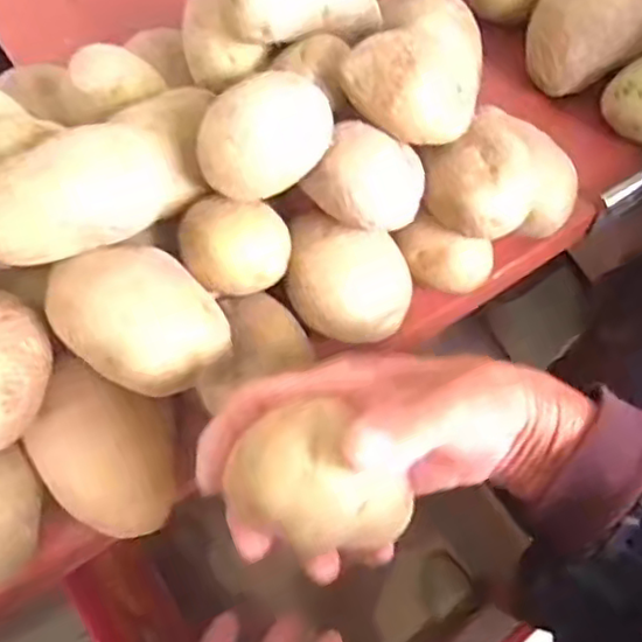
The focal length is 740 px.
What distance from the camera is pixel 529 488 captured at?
304 mm

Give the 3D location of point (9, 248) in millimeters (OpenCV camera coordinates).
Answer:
(-118, -27, 302)

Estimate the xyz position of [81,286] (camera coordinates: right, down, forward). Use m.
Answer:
(-0.093, -0.013, 0.304)

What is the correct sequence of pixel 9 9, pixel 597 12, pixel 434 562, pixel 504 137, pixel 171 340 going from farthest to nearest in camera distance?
pixel 434 562 → pixel 9 9 → pixel 597 12 → pixel 504 137 → pixel 171 340

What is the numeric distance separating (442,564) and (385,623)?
0.266 ft

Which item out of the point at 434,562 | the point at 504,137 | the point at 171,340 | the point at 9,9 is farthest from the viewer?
the point at 434,562

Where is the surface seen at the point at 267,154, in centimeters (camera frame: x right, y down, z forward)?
(-2.1, -6.8, 31.3)

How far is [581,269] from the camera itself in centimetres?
71.4

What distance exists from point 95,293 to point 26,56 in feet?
0.808

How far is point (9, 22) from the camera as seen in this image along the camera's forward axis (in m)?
0.491

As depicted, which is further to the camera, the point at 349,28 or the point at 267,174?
the point at 349,28

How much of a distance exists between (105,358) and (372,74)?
16.5cm

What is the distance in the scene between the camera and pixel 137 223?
12.30 inches

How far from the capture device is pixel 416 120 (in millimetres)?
324

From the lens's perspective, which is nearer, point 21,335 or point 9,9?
point 21,335

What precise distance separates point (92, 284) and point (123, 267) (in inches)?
0.56

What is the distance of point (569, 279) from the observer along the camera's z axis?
72.3 cm

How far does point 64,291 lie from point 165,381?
0.052m

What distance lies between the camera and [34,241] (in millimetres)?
302

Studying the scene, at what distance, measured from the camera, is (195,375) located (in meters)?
0.316

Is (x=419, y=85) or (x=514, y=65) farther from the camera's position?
(x=514, y=65)

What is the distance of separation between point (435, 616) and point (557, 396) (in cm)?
44.5

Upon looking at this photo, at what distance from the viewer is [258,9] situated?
344 millimetres
